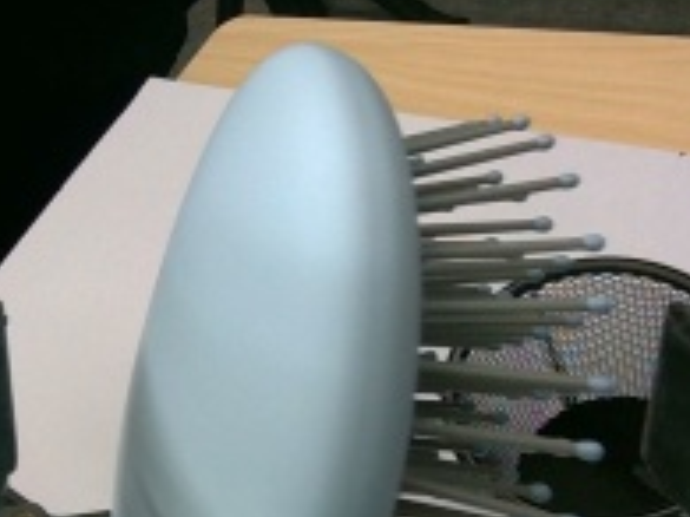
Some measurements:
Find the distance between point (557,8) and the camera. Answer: 148 centimeters
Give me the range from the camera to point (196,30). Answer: 172 centimeters
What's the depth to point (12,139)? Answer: 125 centimeters
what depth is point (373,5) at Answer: 169 centimeters
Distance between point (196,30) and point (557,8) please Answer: 76 centimeters
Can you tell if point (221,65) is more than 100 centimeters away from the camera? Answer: no
